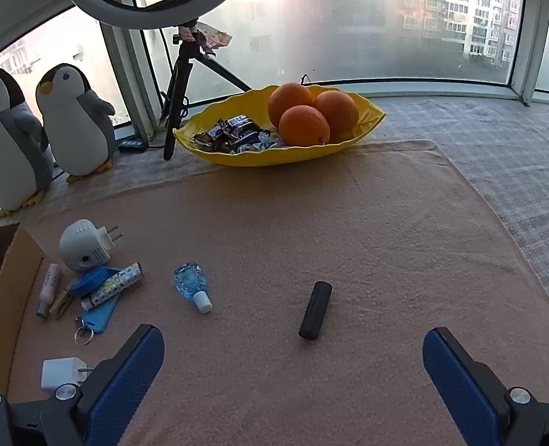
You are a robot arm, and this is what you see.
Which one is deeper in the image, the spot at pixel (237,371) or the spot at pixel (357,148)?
spot at pixel (357,148)

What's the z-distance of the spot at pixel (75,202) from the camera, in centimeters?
44.3

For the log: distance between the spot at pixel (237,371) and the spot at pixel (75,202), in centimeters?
40.2

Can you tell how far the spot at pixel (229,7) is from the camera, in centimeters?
44.8

